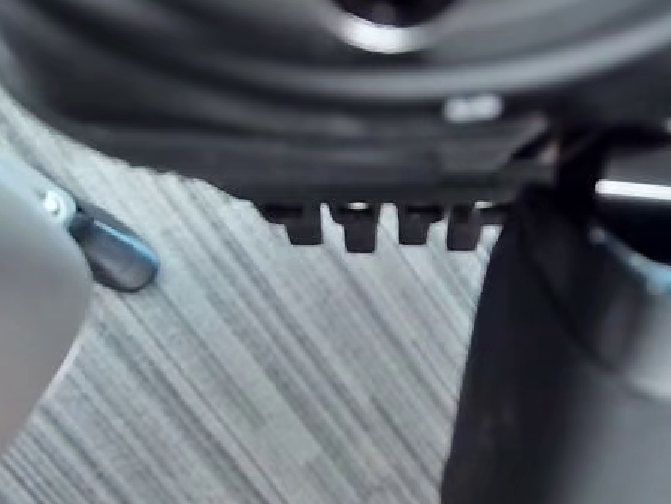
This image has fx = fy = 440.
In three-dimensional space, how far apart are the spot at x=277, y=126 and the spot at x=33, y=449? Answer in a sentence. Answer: Measured point to point, the spot at x=277, y=126 and the spot at x=33, y=449 are 59.6 cm apart.
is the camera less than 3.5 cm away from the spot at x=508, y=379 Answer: no
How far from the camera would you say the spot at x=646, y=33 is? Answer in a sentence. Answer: The range from the camera to the spot at x=646, y=33 is 4.2 cm.
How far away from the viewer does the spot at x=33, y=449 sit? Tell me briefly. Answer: The spot at x=33, y=449 sits 50.8 cm from the camera.
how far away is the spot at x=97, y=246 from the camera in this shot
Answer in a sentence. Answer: The image puts the spot at x=97, y=246 at a depth of 53.2 cm.
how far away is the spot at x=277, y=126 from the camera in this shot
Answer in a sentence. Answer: The z-distance from the camera to the spot at x=277, y=126 is 5.5 cm.
